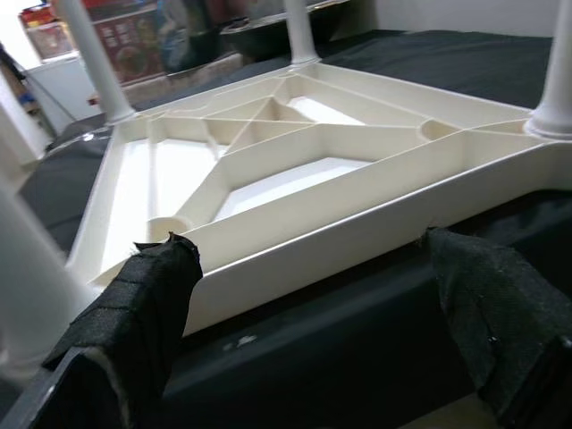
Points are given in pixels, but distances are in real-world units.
As the crow flies, pixel (192, 24) to pixel (168, 318) is 127.0 cm.
Comparing pixel (387, 322) with pixel (442, 240), the object at greater depth is pixel (387, 322).
Comparing pixel (24, 315) with pixel (441, 289), the nearer to the camera is pixel (441, 289).
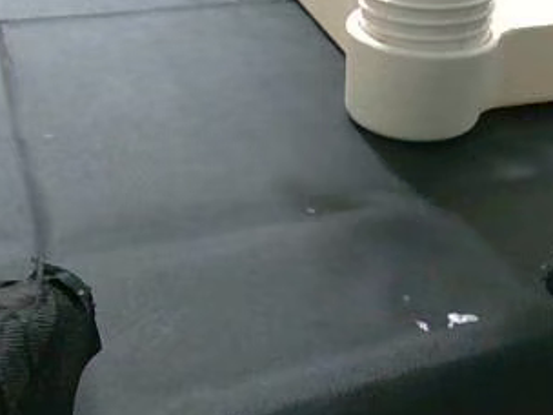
As the crow flies, pixel (79, 0) to pixel (19, 99) is 11.6 cm.
Comparing pixel (146, 40) with pixel (199, 388), the object at greater depth is pixel (146, 40).
Comparing pixel (348, 224) with pixel (204, 108), the nearer to the camera is pixel (348, 224).
